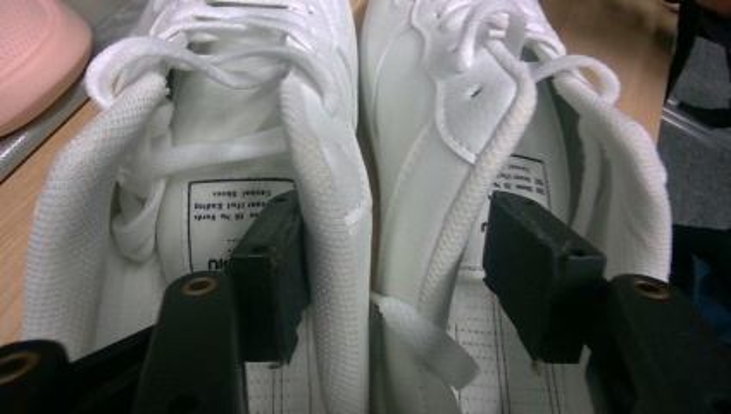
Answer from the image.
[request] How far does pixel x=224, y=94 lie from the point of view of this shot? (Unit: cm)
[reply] 12 centimetres.
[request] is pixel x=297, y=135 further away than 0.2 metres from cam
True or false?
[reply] False.
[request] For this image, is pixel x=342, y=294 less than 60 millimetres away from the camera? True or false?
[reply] False.
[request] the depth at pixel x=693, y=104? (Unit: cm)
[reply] 108 centimetres.
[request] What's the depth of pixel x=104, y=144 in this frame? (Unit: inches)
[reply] 3 inches.
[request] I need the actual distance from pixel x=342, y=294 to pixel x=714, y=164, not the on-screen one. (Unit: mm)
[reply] 1335 millimetres.
